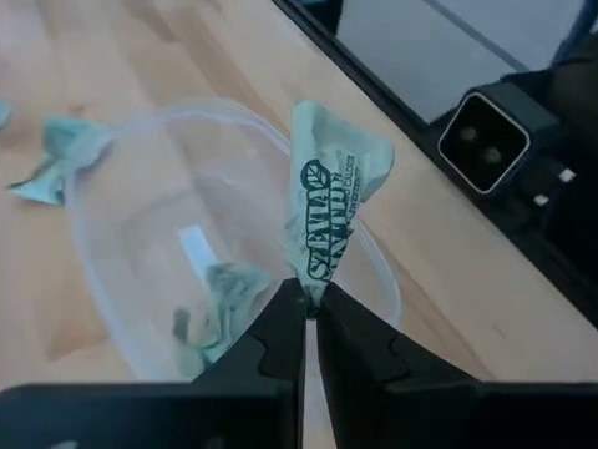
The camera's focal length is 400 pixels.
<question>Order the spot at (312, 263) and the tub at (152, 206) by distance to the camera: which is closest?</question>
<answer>The spot at (312, 263).</answer>
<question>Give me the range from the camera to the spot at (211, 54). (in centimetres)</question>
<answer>29.6 cm.</answer>
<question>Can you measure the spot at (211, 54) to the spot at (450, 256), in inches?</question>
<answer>8.6 in.</answer>
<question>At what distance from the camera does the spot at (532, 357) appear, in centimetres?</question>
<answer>19.0 cm.</answer>
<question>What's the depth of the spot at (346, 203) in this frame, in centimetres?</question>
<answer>10.3 cm.</answer>
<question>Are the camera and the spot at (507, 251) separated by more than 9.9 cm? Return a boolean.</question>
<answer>True</answer>
